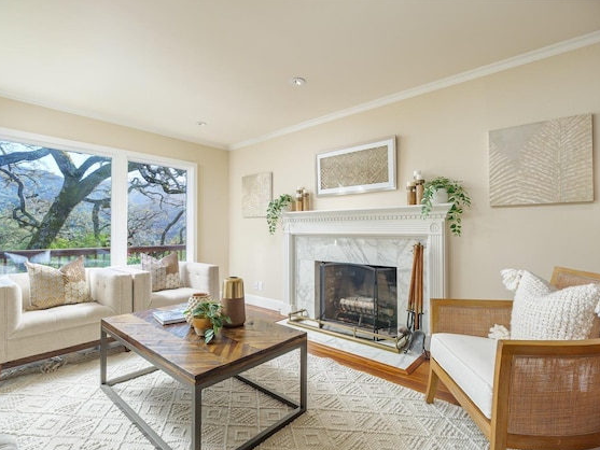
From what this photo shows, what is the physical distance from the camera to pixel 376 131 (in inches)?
127

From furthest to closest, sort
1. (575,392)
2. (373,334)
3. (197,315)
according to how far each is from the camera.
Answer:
1. (373,334)
2. (197,315)
3. (575,392)

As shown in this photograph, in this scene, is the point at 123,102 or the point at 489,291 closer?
the point at 489,291

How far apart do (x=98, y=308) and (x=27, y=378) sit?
636mm

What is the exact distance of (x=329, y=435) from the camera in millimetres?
1643

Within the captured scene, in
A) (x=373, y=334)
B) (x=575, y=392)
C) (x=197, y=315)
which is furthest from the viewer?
(x=373, y=334)

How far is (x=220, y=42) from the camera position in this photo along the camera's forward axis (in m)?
2.21

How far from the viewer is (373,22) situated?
2.01 meters

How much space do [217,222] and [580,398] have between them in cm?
434

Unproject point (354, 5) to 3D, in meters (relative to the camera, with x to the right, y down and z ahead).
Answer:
(0.34, -1.35, 1.86)

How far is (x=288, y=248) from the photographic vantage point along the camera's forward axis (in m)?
3.90

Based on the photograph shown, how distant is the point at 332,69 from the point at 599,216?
7.45 ft

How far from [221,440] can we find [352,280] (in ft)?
7.12

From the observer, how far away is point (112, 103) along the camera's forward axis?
128 inches

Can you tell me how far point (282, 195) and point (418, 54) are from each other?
220 centimetres

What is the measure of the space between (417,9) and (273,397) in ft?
8.71

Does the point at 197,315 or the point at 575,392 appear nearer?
the point at 575,392

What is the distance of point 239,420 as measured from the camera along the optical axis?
1.77 metres

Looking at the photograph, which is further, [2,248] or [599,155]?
[2,248]

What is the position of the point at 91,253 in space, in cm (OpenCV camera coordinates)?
(-247, 34, 358)

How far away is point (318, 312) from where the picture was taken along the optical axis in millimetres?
3676

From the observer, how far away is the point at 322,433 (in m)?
1.66

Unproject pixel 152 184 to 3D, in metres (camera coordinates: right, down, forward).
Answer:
(-2.04, -0.56, 4.18)
